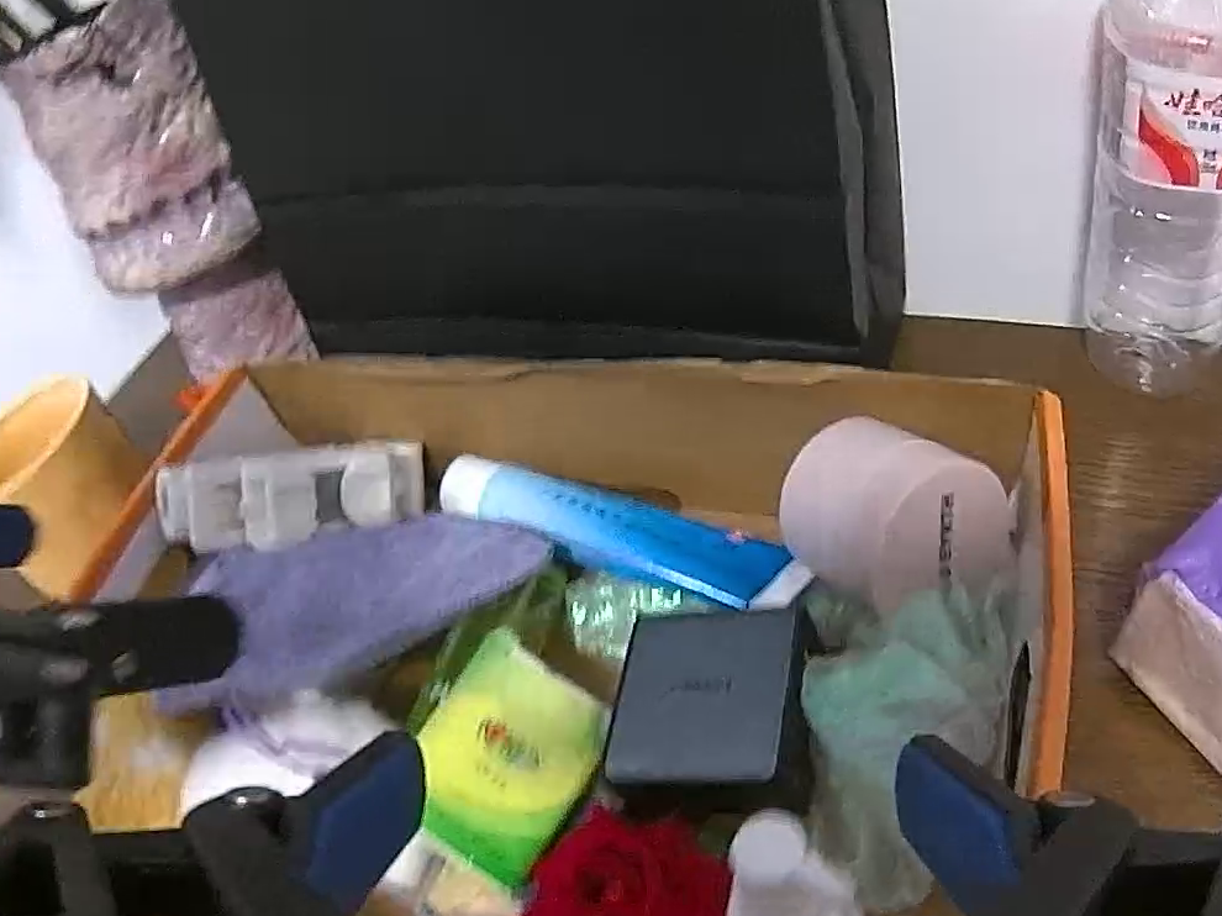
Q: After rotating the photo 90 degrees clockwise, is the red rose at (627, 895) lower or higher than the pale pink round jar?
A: higher
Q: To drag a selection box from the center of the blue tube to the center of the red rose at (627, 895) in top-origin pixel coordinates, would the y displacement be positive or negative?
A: positive
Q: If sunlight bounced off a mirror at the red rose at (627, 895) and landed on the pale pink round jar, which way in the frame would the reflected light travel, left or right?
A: right
